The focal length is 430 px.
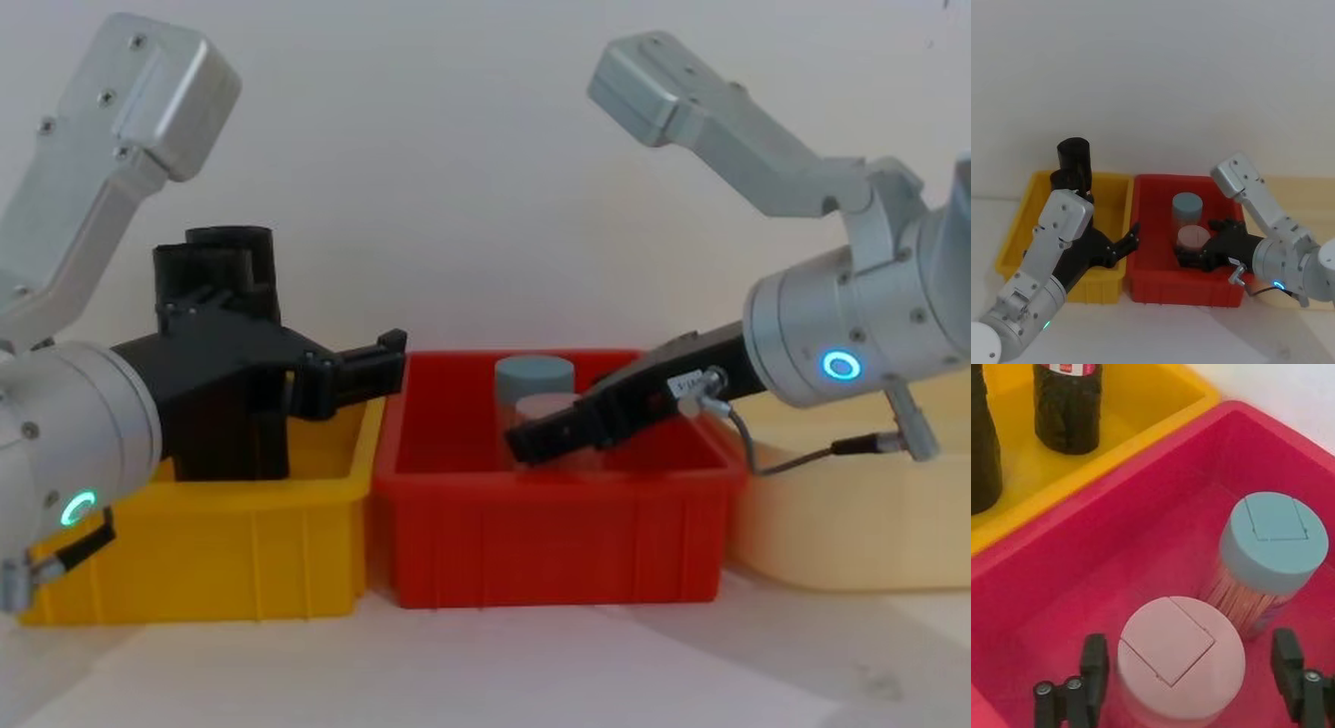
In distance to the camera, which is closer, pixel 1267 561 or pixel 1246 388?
pixel 1267 561

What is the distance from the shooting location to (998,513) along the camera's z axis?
281mm

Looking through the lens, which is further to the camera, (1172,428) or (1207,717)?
(1172,428)

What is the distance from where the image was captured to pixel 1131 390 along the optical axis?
12.59 inches

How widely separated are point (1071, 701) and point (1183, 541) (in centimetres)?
16.7

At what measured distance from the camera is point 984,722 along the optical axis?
0.150 metres

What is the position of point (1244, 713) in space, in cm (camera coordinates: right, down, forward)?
(4.9, 9.1, 22.7)

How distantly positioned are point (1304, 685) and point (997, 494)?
224mm

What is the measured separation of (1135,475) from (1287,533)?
85 millimetres

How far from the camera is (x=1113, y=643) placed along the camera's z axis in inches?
9.50

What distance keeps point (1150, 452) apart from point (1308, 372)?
0.112m

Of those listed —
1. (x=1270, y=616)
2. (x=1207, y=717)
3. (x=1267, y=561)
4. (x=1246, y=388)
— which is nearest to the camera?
(x=1207, y=717)

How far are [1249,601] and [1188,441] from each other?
0.336 ft

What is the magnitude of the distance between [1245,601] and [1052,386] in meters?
0.177

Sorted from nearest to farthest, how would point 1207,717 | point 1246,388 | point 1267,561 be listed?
point 1207,717
point 1267,561
point 1246,388

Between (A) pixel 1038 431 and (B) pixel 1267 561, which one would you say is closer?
(B) pixel 1267 561

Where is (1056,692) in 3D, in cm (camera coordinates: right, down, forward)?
(-3.1, 4.7, 13.8)

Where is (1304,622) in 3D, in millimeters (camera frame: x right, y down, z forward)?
(94, 47, 258)

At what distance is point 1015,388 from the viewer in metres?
0.336

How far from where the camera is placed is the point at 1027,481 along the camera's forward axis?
0.299 metres

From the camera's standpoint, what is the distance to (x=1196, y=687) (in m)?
0.152

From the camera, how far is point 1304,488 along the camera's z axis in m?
0.262

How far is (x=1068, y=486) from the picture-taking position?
0.712 ft
